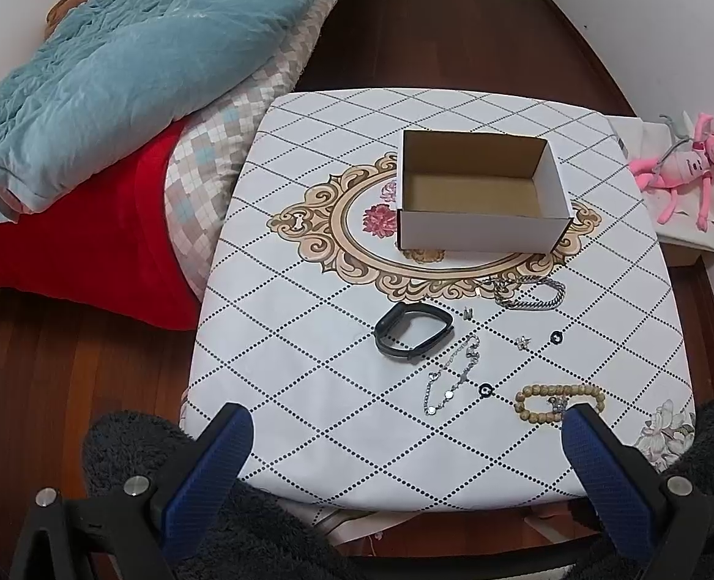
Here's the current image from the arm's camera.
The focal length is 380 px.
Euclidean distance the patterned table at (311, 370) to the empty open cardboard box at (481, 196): 280 millimeters
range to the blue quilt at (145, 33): 424 millimeters
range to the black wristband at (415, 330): 365 millimeters
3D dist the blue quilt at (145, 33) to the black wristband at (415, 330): 605 millimeters
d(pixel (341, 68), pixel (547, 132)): 1103 millimeters
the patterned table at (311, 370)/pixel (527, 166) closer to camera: The patterned table at (311, 370)
